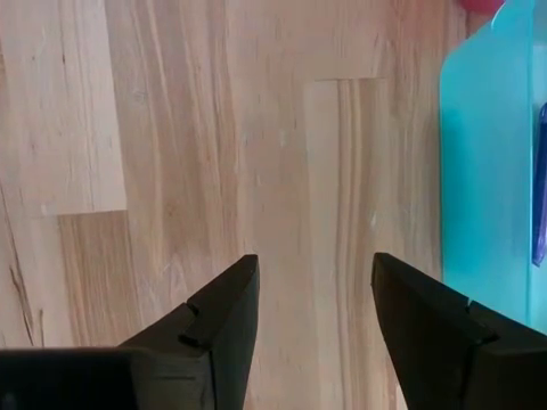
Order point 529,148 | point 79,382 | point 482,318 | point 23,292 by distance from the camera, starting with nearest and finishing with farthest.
1. point 79,382
2. point 482,318
3. point 529,148
4. point 23,292

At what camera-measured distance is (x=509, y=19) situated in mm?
134

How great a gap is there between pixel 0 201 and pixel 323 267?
153 millimetres

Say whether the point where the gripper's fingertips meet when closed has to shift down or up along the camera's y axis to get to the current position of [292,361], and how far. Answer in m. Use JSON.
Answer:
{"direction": "down", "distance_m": 0.064}

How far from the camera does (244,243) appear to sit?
0.184 m

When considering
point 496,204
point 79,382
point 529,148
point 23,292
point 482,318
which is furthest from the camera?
point 23,292

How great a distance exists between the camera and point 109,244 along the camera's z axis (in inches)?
6.93

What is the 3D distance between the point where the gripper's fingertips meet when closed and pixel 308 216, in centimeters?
7.9

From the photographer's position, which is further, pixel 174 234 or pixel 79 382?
pixel 174 234

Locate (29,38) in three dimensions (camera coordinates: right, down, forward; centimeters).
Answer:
(-10.5, -7.2, 16.1)

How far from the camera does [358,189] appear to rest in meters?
0.188

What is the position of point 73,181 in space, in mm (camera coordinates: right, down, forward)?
(-91, -11, 171)

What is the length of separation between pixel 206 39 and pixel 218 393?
153mm

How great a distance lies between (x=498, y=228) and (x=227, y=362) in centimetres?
13.2

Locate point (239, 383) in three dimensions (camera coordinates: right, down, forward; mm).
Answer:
(-7, 39, 81)

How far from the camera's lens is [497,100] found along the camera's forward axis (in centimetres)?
14.5

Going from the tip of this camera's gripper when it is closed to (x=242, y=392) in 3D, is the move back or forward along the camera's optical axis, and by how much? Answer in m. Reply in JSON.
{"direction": "back", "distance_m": 0.026}

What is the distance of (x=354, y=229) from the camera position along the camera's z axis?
190 mm

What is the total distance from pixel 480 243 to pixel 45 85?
206 millimetres

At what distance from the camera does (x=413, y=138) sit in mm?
188

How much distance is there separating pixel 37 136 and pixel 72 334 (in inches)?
3.68

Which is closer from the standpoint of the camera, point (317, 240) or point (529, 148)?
point (529, 148)

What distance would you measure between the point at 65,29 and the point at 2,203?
0.082 m

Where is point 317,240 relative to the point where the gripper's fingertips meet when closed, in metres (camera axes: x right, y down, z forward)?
(0.008, 0.000, 0.080)

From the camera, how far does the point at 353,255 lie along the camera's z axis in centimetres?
19.2

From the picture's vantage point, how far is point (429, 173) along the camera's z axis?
19.2 centimetres

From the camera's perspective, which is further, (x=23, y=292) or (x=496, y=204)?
(x=23, y=292)
